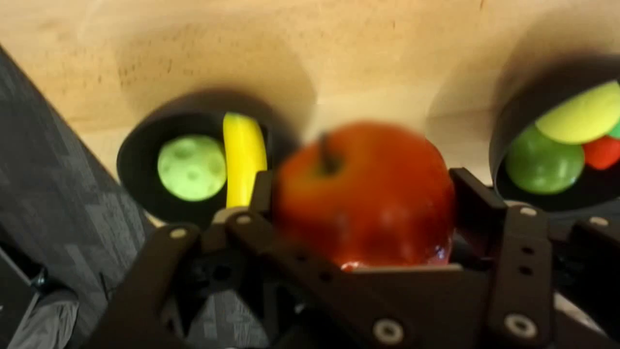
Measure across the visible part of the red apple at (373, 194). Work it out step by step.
True size ≈ 7.3 cm
Opposite edges: (274, 200), (453, 190)
Size in pixels = √((453 - 274)² + (200 - 190)²) = 179 px
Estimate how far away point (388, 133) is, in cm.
14.8
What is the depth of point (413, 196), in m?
0.132
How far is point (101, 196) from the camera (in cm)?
170.7
